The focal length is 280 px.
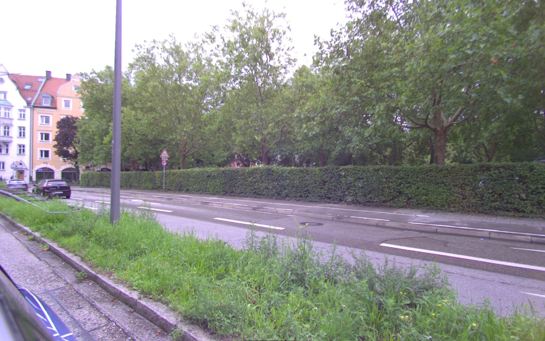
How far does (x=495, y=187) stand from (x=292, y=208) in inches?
296

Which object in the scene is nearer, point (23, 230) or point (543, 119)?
point (23, 230)

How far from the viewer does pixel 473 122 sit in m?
20.3

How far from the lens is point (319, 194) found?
48.6 ft

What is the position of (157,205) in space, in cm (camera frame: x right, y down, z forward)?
(-607, 192, 1552)

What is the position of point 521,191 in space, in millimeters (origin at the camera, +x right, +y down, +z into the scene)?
(8568, 707, 9568)

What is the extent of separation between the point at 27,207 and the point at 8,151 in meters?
66.9

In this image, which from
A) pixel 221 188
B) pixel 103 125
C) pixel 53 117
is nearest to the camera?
pixel 221 188

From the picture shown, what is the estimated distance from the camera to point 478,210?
407 inches

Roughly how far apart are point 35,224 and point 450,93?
514 inches

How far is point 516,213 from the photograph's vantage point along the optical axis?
31.8 feet

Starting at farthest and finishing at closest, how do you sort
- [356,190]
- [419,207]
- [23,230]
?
[356,190] → [419,207] → [23,230]

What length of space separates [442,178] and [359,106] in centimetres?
542

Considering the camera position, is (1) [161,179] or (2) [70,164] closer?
(1) [161,179]

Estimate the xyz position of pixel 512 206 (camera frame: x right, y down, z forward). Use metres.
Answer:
(8.44, 1.23, 9.77)

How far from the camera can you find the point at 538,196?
30.7 feet

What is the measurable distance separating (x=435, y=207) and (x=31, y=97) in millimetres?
77626

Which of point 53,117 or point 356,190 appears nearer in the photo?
point 356,190

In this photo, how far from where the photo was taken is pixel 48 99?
60.2 m

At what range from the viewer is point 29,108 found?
58.6m

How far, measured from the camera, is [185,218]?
10.3m

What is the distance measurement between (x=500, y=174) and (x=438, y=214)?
2.39 meters

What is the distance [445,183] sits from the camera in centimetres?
1126
